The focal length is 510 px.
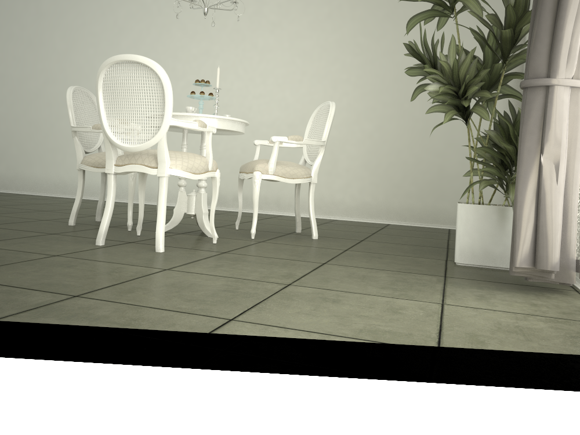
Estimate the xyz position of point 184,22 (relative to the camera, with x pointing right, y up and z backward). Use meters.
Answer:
(-1.32, 2.42, -6.20)

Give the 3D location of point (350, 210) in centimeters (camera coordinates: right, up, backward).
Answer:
(67, 8, -571)

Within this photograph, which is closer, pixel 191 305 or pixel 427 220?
pixel 191 305

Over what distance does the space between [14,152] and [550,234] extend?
704 centimetres

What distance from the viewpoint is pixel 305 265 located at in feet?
8.78

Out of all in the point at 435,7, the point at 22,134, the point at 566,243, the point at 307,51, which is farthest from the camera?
the point at 22,134

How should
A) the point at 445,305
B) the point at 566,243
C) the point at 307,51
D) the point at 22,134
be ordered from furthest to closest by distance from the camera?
the point at 22,134 > the point at 307,51 > the point at 566,243 > the point at 445,305

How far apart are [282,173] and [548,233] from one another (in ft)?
6.20

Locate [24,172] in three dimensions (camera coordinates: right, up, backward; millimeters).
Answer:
(-3680, 622, -7072)

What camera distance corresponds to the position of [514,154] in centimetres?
278

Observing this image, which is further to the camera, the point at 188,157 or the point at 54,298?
the point at 188,157

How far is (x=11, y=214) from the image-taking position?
14.3 ft

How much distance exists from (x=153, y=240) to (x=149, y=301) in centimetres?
155

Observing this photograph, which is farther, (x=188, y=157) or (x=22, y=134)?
(x=22, y=134)

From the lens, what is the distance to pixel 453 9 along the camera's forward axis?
291cm

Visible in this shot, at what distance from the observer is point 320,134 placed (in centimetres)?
393

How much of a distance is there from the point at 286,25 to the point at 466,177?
267 centimetres

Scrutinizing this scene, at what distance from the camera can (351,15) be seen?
18.3 feet

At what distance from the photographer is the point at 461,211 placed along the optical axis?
2.95 metres

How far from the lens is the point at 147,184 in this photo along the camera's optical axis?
6483 millimetres

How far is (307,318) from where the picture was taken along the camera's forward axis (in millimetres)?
1685

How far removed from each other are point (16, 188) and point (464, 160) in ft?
19.4

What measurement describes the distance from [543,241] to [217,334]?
1.42 m
